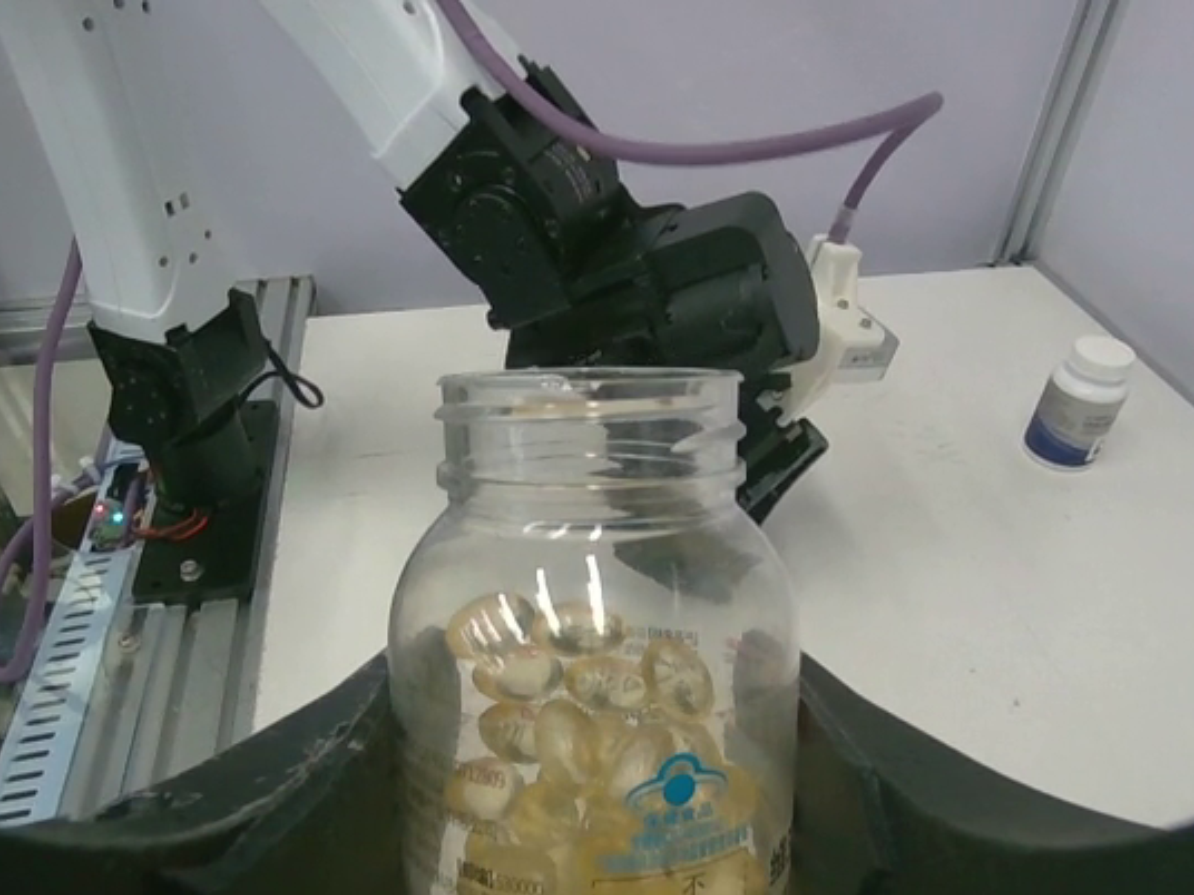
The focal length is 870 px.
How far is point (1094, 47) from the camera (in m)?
0.782
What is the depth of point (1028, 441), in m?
0.647
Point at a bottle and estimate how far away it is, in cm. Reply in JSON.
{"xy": [595, 655], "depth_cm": 8.7}
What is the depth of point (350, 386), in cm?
68.6
